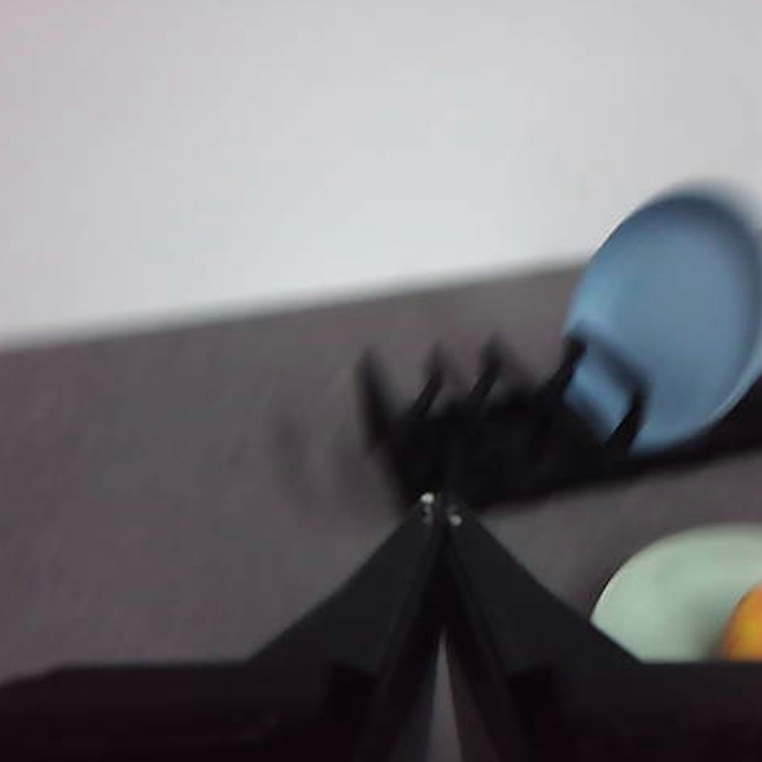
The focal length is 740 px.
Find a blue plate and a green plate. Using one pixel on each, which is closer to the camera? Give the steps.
Blue plate: at (677, 296), depth: about 54.3 cm
Green plate: at (669, 599), depth: about 42.0 cm
Comparison: 42.0 < 54.3
Answer: green plate
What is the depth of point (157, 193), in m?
0.74
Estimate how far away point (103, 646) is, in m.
0.42
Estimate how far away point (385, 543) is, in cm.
11.0
